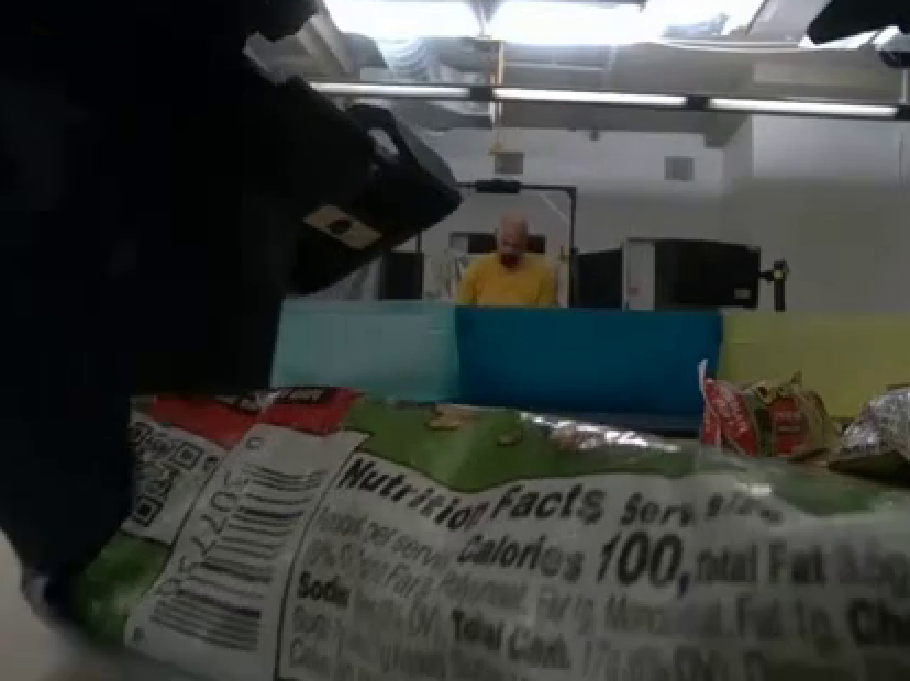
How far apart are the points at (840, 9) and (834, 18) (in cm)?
0.6
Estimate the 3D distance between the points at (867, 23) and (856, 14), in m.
0.009
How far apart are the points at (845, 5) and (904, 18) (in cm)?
4.7
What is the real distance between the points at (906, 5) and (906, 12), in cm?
3.0
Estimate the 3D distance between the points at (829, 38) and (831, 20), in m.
0.01
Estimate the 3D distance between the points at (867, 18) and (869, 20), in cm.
0.3
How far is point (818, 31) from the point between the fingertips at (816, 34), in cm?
0.7
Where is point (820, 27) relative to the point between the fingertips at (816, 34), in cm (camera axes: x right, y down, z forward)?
0.0, -0.1, -0.8
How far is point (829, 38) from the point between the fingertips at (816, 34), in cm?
0.9
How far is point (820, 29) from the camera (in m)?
0.43
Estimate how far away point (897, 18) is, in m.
0.43
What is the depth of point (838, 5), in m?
0.42
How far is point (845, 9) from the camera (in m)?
0.42
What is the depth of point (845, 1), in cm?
41.9
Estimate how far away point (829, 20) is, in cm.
42.5
